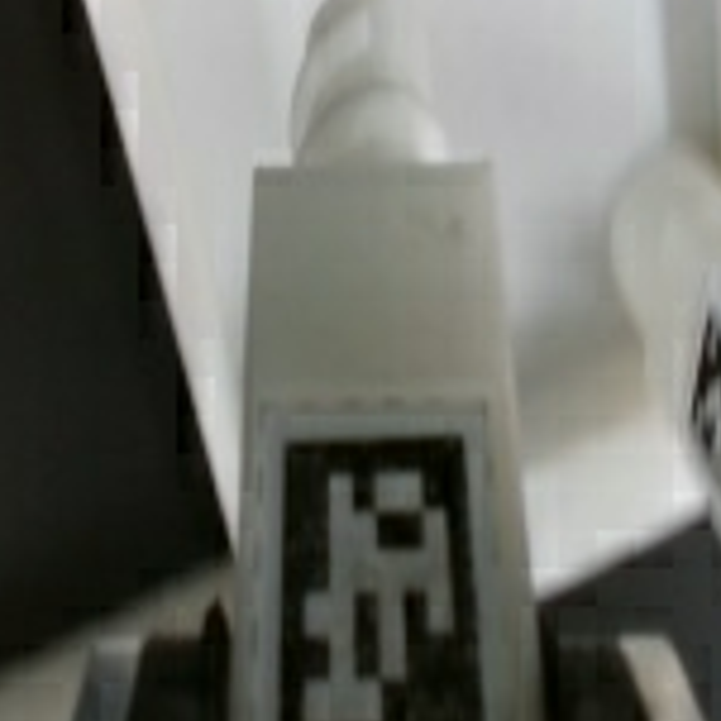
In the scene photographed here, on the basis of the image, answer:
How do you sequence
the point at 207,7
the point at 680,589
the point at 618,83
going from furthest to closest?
the point at 680,589, the point at 618,83, the point at 207,7

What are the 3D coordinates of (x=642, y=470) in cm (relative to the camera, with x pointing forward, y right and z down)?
(23.4, 8.6, 1.9)

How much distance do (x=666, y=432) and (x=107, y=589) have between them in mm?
181

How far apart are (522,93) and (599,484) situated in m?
0.071

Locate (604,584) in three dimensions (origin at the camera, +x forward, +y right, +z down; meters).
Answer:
(0.282, 0.089, 0.046)

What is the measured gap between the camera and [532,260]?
236mm

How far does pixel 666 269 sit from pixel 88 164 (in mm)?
163

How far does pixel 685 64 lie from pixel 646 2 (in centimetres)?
1.7

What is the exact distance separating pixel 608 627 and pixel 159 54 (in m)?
0.199

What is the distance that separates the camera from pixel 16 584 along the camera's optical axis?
248 mm

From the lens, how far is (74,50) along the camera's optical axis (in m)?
0.199

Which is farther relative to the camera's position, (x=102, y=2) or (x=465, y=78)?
(x=465, y=78)

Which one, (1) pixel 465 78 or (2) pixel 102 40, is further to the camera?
(1) pixel 465 78

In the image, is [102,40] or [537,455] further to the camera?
[537,455]

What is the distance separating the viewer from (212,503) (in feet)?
0.813

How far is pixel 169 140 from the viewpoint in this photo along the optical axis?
20.2 cm

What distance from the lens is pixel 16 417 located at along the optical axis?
0.230 m

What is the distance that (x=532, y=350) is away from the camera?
244mm

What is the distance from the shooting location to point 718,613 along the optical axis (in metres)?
0.294

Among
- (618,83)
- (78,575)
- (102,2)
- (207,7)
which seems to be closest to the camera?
(102,2)

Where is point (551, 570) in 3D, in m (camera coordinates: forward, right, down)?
(0.243, 0.060, 0.037)

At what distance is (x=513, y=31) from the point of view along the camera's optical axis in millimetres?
213

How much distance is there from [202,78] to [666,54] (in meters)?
0.134
